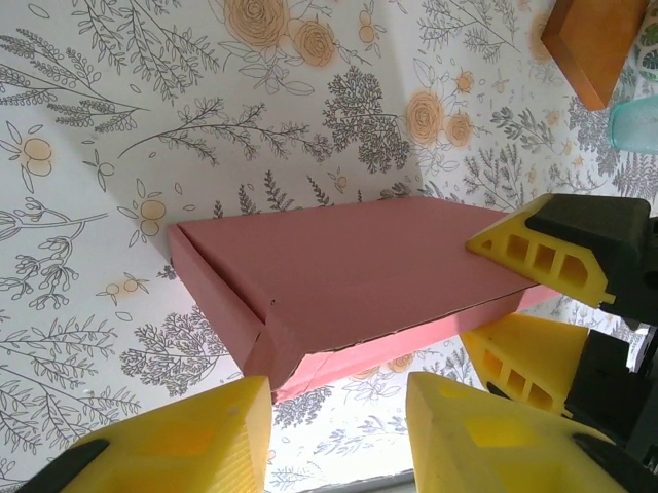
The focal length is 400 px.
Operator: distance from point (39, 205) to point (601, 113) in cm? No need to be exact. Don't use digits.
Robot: fifty-four centimetres
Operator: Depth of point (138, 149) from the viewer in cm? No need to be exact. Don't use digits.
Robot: twenty-one centimetres
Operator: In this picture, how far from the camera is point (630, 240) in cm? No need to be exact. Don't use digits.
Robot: thirteen centimetres
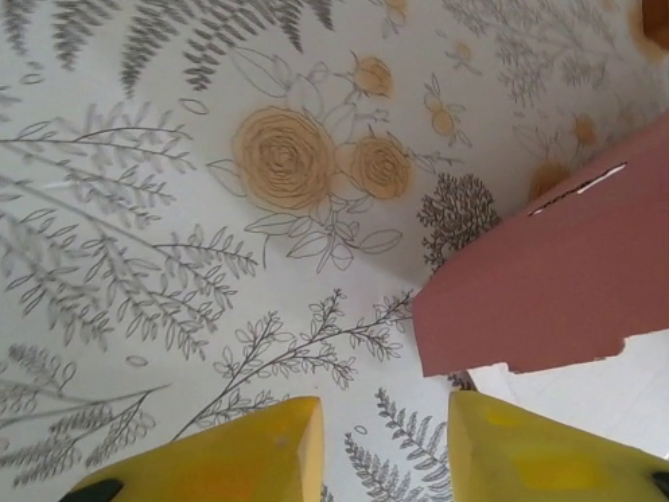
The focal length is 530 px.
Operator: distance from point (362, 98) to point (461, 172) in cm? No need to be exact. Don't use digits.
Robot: six centimetres
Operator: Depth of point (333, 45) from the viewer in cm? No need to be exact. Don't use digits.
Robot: twenty-one centimetres
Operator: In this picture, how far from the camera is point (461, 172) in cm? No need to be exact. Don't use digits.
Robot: twenty-three centimetres
